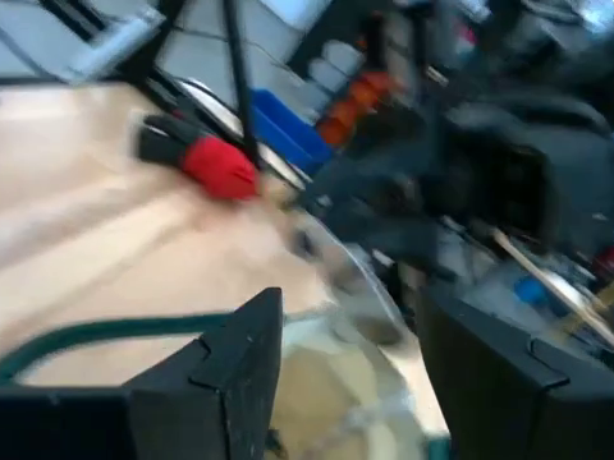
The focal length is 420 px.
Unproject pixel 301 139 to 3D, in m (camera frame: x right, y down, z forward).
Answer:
(-0.033, -0.529, 2.434)

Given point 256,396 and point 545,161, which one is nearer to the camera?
point 256,396

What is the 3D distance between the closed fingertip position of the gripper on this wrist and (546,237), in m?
0.127

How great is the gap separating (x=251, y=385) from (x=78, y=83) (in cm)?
55.4

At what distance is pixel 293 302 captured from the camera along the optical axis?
1.560 feet

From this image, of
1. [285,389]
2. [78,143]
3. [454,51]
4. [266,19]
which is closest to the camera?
[454,51]

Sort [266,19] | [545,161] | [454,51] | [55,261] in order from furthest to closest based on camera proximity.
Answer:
[266,19] > [55,261] > [454,51] > [545,161]

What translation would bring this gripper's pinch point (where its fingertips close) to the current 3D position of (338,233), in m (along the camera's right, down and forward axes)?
(0.005, -0.018, 0.096)

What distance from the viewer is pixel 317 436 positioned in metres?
0.274

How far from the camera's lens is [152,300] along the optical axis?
35.3cm

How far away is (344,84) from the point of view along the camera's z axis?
2558 millimetres

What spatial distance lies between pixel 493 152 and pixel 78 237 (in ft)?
1.066

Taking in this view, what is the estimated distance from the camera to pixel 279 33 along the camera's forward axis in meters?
4.495

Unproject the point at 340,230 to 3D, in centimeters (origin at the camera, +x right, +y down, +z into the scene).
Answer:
(1.7, 0.0, 20.6)

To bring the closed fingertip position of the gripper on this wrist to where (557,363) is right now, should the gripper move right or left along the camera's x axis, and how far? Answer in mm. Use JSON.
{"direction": "right", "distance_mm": 28}

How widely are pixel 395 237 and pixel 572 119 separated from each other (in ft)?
0.343

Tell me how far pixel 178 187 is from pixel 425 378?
1.295 feet

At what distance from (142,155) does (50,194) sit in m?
0.132

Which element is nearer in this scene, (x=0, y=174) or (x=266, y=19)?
(x=0, y=174)

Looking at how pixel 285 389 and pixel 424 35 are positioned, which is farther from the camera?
pixel 285 389

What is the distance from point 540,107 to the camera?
213 millimetres

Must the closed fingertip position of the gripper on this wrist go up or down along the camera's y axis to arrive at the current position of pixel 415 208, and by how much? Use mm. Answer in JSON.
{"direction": "up", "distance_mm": 30}

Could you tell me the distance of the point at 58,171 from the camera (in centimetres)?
38.7

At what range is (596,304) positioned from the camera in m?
2.115

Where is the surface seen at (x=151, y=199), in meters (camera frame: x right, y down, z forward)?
(-0.167, -0.032, 0.445)

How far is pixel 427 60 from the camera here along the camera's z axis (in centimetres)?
20.7

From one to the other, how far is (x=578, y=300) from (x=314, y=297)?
80.29 inches
